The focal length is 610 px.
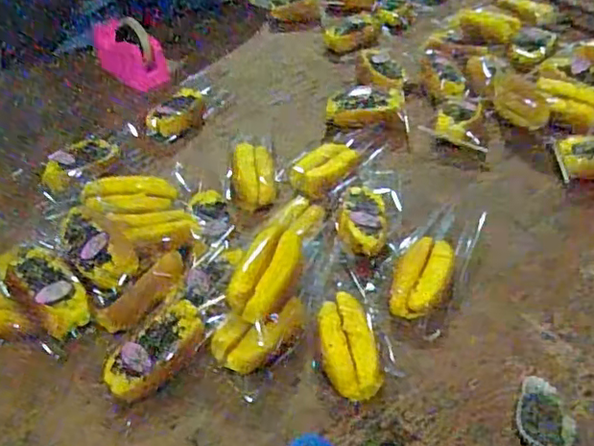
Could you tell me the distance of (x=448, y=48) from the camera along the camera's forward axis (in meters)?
1.205

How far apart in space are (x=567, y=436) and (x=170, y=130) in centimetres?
73.7

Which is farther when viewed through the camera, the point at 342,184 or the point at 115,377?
the point at 342,184

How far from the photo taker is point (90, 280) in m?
0.706

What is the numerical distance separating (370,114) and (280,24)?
456 millimetres

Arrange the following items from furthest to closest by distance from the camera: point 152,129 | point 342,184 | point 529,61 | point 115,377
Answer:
point 529,61
point 152,129
point 342,184
point 115,377

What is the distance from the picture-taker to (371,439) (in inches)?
25.12

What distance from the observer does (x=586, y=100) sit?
1.037 meters

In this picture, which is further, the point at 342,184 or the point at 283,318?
the point at 342,184

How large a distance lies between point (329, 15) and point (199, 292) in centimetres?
86.5

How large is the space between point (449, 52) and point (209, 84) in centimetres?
47.0

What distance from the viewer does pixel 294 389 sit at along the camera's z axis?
0.676 meters

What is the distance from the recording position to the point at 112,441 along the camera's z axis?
0.612 metres

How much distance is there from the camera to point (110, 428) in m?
0.617

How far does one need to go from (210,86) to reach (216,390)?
675mm

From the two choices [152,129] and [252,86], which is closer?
[152,129]

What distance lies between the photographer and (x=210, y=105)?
3.672ft

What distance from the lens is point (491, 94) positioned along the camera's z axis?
106.0cm

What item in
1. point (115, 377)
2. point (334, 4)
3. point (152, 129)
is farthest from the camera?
point (334, 4)

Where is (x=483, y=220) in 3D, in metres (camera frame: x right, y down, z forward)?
(0.258, -0.003, 0.859)

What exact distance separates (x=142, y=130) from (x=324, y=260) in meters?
0.440

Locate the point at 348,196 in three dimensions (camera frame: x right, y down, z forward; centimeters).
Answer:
(7.3, -3.7, 86.2)

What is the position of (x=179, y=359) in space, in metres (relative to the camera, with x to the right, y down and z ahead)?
(-0.128, 0.149, 0.660)
